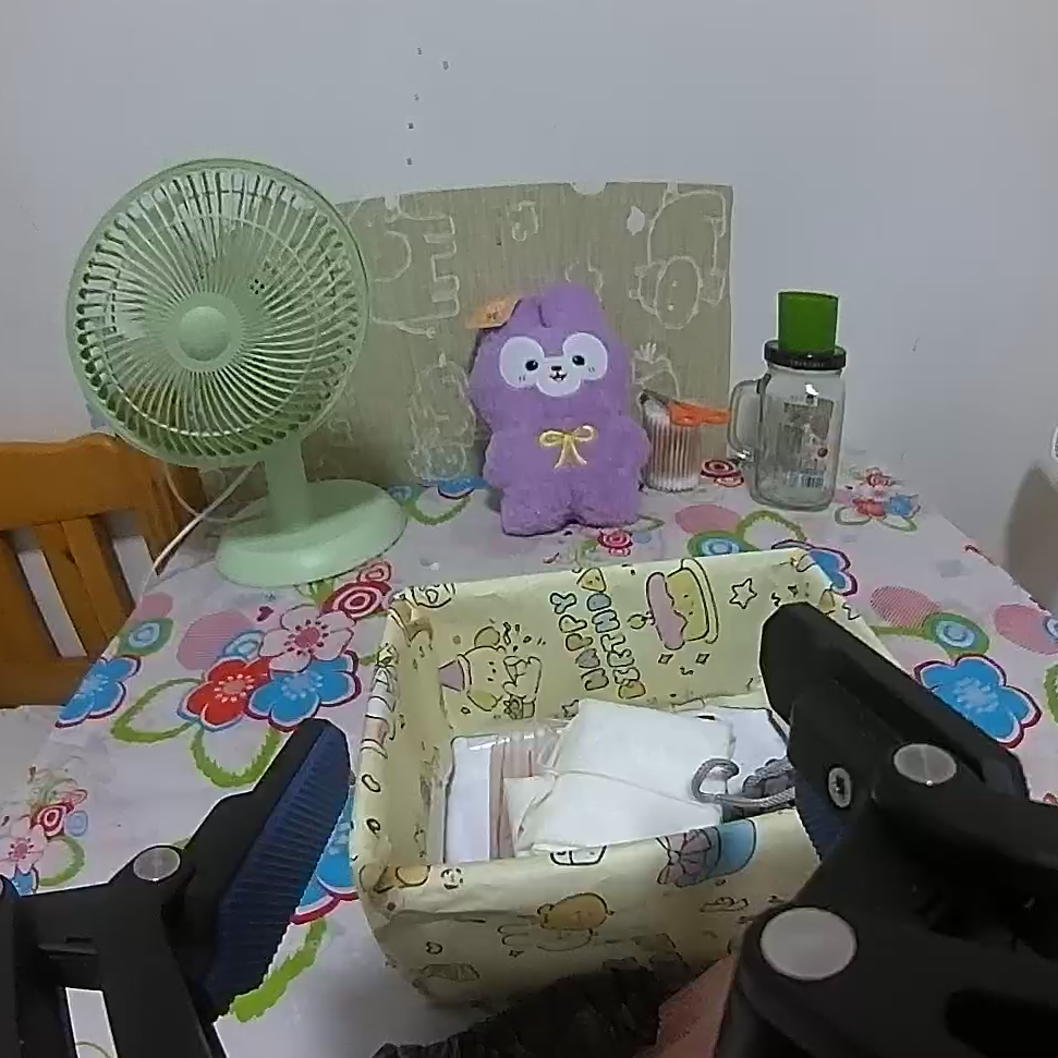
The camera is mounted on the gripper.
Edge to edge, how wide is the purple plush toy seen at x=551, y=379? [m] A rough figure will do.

~0.12m.

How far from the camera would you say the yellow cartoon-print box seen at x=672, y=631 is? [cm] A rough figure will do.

~31cm.

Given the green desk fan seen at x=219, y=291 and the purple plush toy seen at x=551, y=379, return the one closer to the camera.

The green desk fan.

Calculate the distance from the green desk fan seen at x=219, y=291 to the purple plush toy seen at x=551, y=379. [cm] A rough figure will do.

~27cm.

